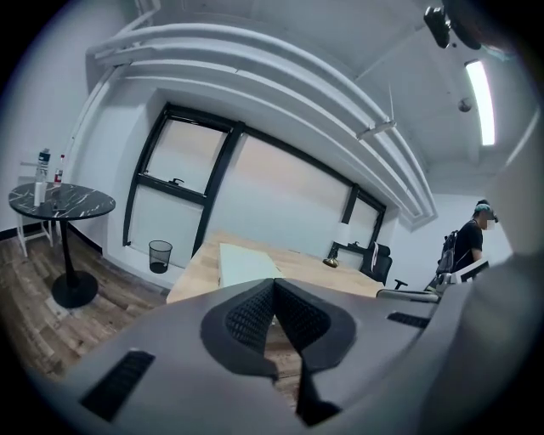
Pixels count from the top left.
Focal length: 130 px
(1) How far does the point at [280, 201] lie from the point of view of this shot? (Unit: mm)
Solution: 1364
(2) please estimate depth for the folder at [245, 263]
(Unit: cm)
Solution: 44.4
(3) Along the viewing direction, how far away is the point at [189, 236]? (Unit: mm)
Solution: 1162
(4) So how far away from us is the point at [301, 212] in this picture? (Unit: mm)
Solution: 1441
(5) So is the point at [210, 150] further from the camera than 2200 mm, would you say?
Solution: no
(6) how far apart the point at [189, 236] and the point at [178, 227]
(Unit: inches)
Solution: 5.8
